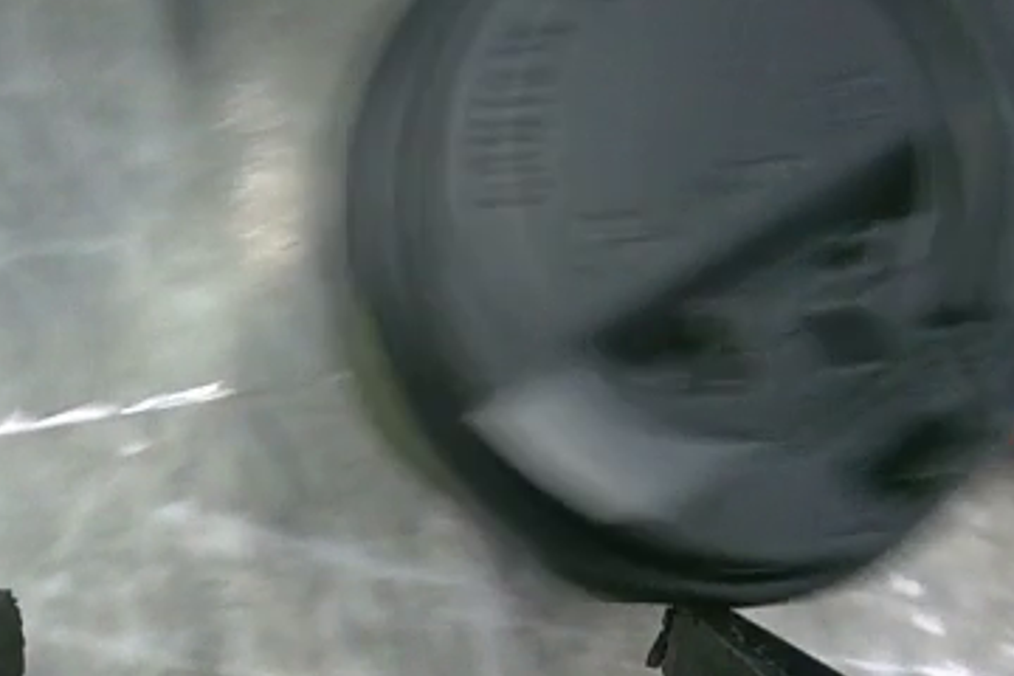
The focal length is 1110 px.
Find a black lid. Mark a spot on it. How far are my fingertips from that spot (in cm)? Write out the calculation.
Where the fingertips would meet: pixel (342, 622), depth ≈ 14.9 cm
Black lid: pixel (708, 201), depth ≈ 11.9 cm
Forward = object depth - fingertip depth = 11.9 - 14.9 = -3.0 cm
Right of the fingertips ≈ 4.1 cm
Down from the fingertips ≈ -4.9 cm
Distance = √(forward² + right² + down²) = √((-3.0)² + 4.1² + (-4.9)²) = 7.1 cm
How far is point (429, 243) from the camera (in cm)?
11.6
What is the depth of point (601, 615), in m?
0.244
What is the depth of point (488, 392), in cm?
11.5
